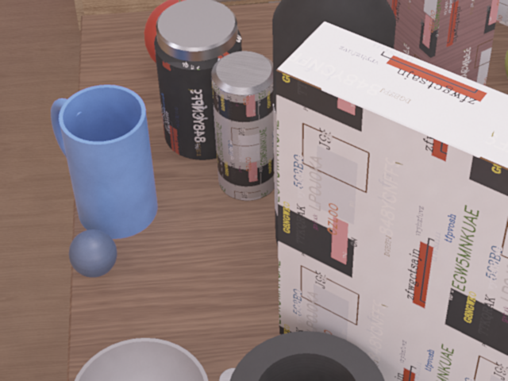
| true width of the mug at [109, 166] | 69 mm |
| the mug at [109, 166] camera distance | 920 mm |
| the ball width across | 39 mm |
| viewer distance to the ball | 929 mm |
